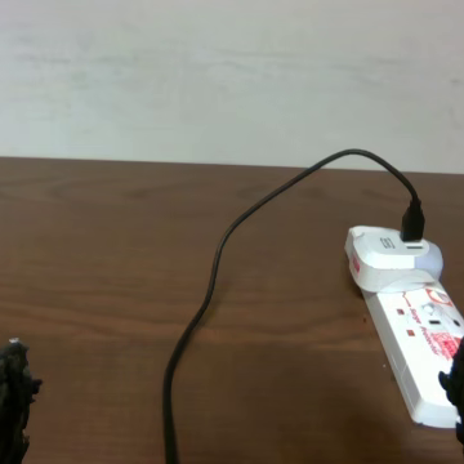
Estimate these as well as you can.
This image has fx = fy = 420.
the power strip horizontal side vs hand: right
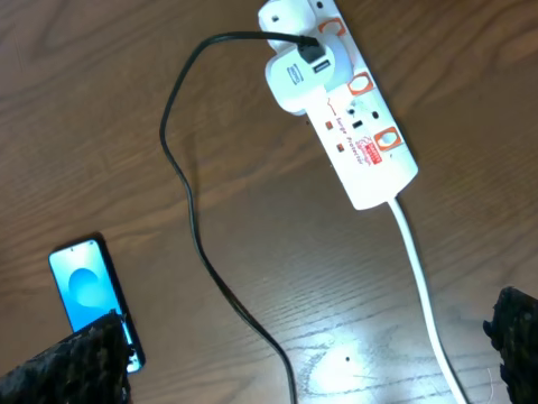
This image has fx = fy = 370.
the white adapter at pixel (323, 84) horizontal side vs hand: right
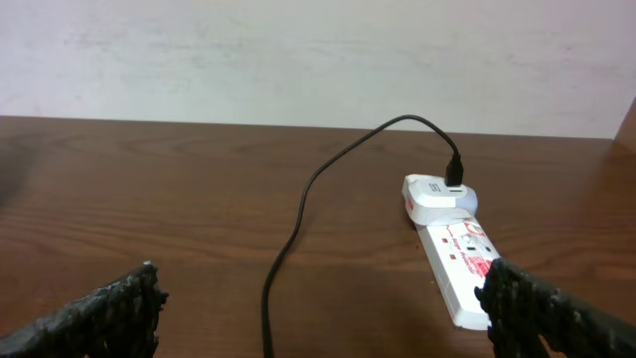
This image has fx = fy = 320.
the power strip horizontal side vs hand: right
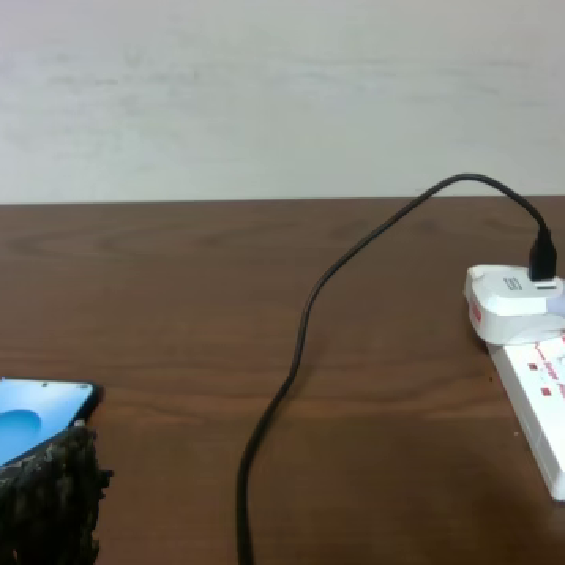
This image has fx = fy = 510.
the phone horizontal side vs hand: left
